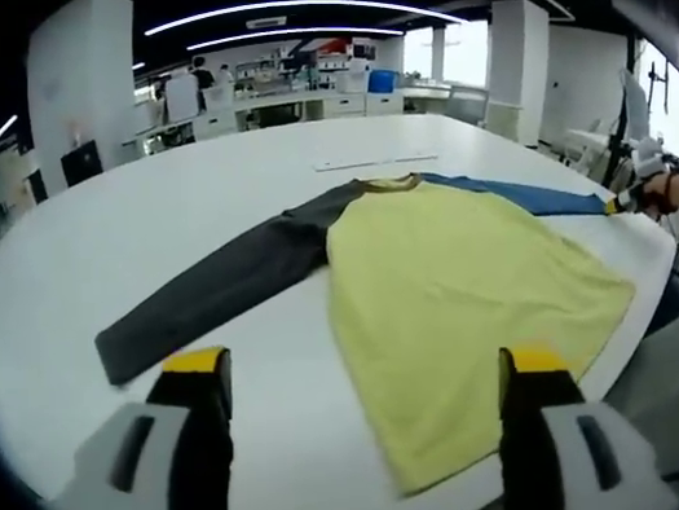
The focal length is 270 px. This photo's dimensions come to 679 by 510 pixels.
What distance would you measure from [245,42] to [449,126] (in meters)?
6.495

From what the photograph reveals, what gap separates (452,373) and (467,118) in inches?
113.78

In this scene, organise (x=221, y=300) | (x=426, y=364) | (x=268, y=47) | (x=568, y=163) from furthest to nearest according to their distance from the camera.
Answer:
1. (x=268, y=47)
2. (x=568, y=163)
3. (x=221, y=300)
4. (x=426, y=364)

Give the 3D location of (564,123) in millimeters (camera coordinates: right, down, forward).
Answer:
(3917, -2264, 3135)

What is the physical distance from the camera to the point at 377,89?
2382 millimetres

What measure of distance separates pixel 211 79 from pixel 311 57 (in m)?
2.686

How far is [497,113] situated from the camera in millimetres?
2989

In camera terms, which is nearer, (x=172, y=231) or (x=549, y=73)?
(x=172, y=231)

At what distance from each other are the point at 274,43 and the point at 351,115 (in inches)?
194.29

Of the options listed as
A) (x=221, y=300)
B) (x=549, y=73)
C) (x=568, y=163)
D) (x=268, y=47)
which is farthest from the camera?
(x=268, y=47)

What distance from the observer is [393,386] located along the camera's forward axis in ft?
0.626

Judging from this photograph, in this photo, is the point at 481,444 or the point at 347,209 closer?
the point at 481,444

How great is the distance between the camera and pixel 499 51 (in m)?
2.914

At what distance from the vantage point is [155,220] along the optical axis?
16.80 inches

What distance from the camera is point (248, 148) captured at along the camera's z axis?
763 mm

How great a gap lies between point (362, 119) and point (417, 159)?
53.9cm

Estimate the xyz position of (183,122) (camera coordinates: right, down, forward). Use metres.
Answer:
(-1.368, -1.096, 1.854)

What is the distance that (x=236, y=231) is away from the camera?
0.381 meters

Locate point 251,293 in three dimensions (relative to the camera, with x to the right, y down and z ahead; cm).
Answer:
(-9.3, 4.1, 27.7)

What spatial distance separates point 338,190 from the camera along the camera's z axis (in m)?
0.450

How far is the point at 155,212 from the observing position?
0.455 m

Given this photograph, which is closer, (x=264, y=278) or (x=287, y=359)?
(x=287, y=359)

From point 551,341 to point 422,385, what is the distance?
0.139 meters
